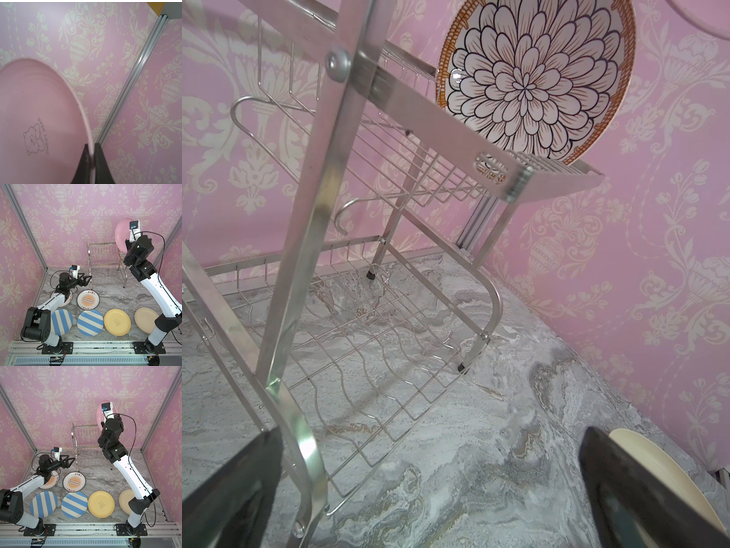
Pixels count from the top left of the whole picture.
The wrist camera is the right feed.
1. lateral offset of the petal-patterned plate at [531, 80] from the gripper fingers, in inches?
Compared with the fingertips, the petal-patterned plate at [531, 80] sits off to the side by 4.6 in right.
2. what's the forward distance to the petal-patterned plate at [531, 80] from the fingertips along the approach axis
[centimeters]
Measured along the approach axis, the fingertips are short of the petal-patterned plate at [531, 80] by 32.9 cm.
